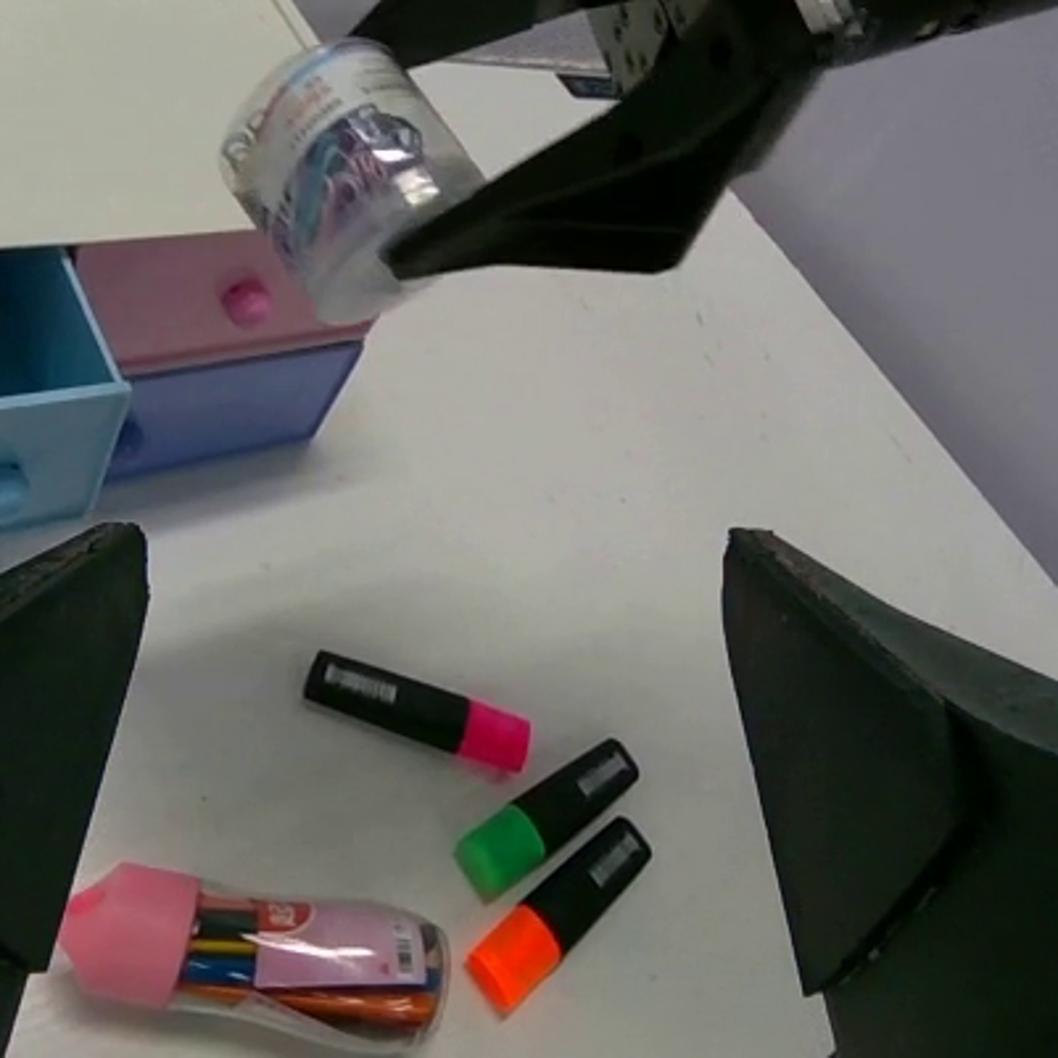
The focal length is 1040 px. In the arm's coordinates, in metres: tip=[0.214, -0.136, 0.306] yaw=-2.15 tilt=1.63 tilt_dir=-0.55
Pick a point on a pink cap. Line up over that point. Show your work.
Pink cap: pixel (125, 937)
Going straight down, the gripper lands at: (68, 1025)
Error right in the picture ≈ 0.007 m
Error up in the picture ≈ 0.018 m
Picture right, in the arm's axes = (cos(yaw), sin(yaw)) = (cos(-2.15), sin(-2.15)) = (-0.547, -0.837)
Picture up, in the arm's axes = (-sin(yaw), cos(yaw)) = (0.837, -0.547)
Move = error right × picture right + error up × picture up = 0.007 × (-0.547, -0.837) + 0.018 × (0.837, -0.547) = (0.011, -0.016) m
New position = tip + move = (0.214, -0.136) + (0.011, -0.016) = (0.225, -0.152) m
Distance to move = √(0.011² + (-0.016)²) = 0.019 m
Lined up to begin with (within 0.02 m)? 0.019 < 0.02, so yes
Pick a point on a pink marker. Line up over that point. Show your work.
Pink marker: pixel (436, 716)
Going straight down, the gripper lands at: (68, 1025)
Error right in the picture ≈ 0.123 m
Error up in the picture ≈ 0.133 m
Picture right, in the arm's axes = (cos(yaw), sin(yaw)) = (cos(-2.15), sin(-2.15)) = (-0.547, -0.837)
Picture up, in the arm's axes = (-sin(yaw), cos(yaw)) = (0.837, -0.547)
Move = error right × picture right + error up × picture up = 0.123 × (-0.547, -0.837) + 0.133 × (0.837, -0.547) = (0.044, -0.176) m
New position = tip + move = (0.214, -0.136) + (0.044, -0.176) = (0.258, -0.312) m
Distance to move = √(0.044² + (-0.176)²) = 0.181 m
Lined up to begin with (within 0.02 m)? 0.181 ≥ 0.02, so no
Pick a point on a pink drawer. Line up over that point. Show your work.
Pink drawer: pixel (188, 299)
Going straight down, the gripper lands at: (68, 1025)
Error right in the picture ≈ -0.034 m, ignoring height (the point only appears right of the landing spot because of the viewpoint)
Error up in the picture ≈ 0.219 m
Picture right, in the arm's axes = (cos(yaw), sin(yaw)) = (cos(-2.15), sin(-2.15)) = (-0.547, -0.837)
Picture up, in the arm's axes = (-sin(yaw), cos(yaw)) = (0.837, -0.547)
Move = error right × picture right + error up × picture up = -0.034 × (-0.547, -0.837) + 0.219 × (0.837, -0.547) = (0.202, -0.091) m
New position = tip + move = (0.214, -0.136) + (0.202, -0.091) = (0.416, -0.227) m
Distance to move = √(0.202² + (-0.091)²) = 0.222 m
Lined up to begin with (within 0.02 m)? 0.222 ≥ 0.02, so no
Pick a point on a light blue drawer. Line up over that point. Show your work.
Light blue drawer: pixel (6, 431)
Going straight down, the gripper lands at: (68, 1025)
Error right in the picture ≈ -0.075 m
Error up in the picture ≈ 0.122 m
Picture right, in the arm's axes = (cos(yaw), sin(yaw)) = (cos(-2.15), sin(-2.15)) = (-0.547, -0.837)
Picture up, in the arm's axes = (-sin(yaw), cos(yaw)) = (0.837, -0.547)
Move = error right × picture right + error up × picture up = -0.075 × (-0.547, -0.837) + 0.122 × (0.837, -0.547) = (0.143, -0.004) m
New position = tip + move = (0.214, -0.136) + (0.143, -0.004) = (0.357, -0.140) m
Distance to move = √(0.143² + (-0.004)²) = 0.143 m
Lined up to begin with (within 0.02 m)? 0.143 ≥ 0.02, so no
